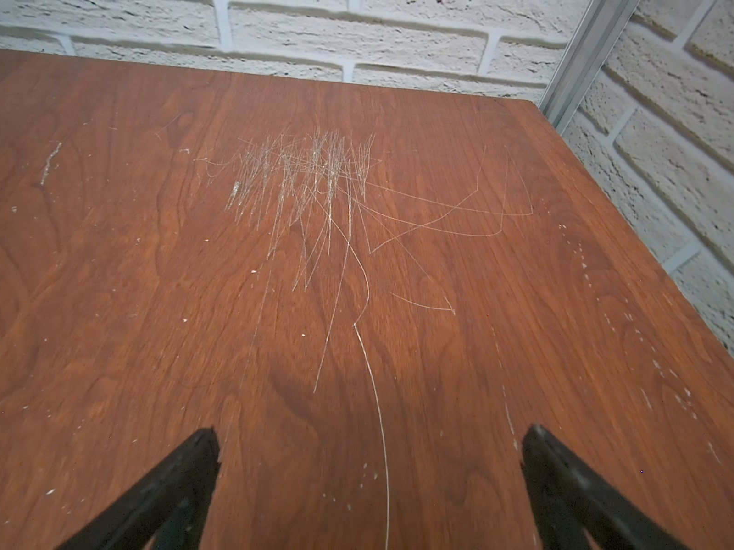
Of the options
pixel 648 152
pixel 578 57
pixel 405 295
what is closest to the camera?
pixel 405 295

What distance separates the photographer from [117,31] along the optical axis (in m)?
0.325

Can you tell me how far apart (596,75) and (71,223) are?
1.704ft

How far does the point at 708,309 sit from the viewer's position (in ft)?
0.822

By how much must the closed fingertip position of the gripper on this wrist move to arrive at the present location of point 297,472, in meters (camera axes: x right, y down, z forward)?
(-0.034, 0.034, 0.046)

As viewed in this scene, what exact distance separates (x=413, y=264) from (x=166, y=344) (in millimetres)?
155

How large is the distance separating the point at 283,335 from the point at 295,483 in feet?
0.224

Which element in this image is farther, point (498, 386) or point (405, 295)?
point (405, 295)

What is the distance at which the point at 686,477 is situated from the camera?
159mm

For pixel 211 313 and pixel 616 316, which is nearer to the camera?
pixel 211 313

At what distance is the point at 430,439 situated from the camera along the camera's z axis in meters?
0.156

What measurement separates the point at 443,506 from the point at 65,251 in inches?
9.88

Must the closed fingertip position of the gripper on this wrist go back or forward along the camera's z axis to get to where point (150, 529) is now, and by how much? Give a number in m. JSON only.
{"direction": "back", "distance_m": 0.026}

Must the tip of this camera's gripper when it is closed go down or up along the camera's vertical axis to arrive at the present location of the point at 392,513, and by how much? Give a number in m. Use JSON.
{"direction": "down", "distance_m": 0.049}

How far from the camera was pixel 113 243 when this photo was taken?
0.652 feet

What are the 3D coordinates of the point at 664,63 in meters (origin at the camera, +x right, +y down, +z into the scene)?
(0.275, -0.182, 0.278)

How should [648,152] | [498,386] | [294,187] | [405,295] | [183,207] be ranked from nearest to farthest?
[498,386] < [405,295] < [183,207] < [294,187] < [648,152]

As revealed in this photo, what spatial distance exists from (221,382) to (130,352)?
0.051 m

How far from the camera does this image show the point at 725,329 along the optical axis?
0.242m

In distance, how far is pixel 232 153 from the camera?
265 mm

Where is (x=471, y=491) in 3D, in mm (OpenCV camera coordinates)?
(49, 94, 145)

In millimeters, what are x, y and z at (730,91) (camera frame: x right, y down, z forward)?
(280, -131, 232)

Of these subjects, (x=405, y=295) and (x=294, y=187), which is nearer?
(x=405, y=295)

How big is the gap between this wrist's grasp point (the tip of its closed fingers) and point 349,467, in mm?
61

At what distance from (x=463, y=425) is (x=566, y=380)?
0.073 m

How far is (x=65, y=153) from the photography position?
241mm

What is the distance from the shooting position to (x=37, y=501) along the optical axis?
0.418ft
